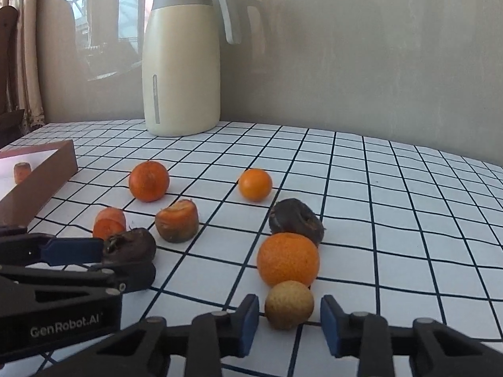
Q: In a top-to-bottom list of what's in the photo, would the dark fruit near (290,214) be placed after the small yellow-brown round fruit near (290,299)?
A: no
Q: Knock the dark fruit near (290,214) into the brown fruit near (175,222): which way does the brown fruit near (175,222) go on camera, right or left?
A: left
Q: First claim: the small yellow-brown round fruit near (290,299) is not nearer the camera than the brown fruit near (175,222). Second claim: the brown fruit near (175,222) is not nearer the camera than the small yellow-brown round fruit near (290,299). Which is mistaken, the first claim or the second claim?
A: the first claim
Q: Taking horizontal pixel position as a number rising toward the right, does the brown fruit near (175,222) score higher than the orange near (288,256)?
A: no
